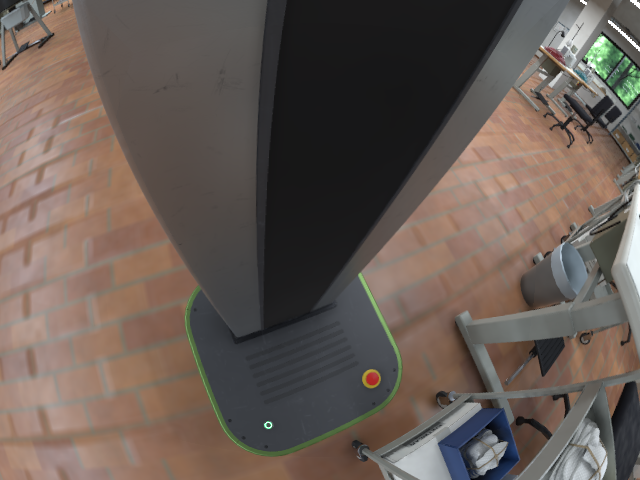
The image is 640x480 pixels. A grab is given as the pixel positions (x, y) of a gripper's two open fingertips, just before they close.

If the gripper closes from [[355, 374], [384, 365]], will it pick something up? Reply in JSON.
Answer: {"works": false, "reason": "slips"}

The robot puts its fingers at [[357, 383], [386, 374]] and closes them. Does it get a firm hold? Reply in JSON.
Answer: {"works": true}

